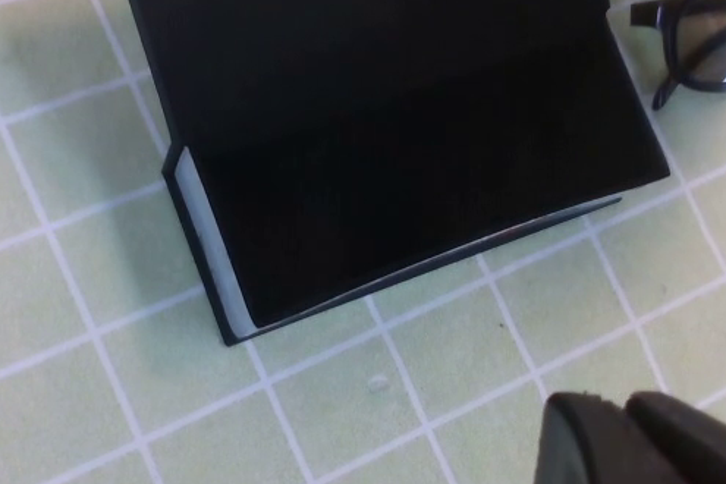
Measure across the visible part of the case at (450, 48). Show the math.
Real size ~ 16.0 cm
Edge pixels: (170, 134), (608, 0)
Apparent size = sqrt((608 - 170)**2 + (134 - 0)**2) = 458 px
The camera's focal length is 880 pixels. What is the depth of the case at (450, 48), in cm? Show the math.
Distance = focal length * real size / apparent size = 880 * 16.0 / 458 = 30.7 cm
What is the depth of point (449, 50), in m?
0.297
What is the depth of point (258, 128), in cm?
28.5
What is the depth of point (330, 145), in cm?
29.0
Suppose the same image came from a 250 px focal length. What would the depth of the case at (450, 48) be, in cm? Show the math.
Distance = focal length * real size / apparent size = 250 * 16.0 / 458 = 8.7 cm
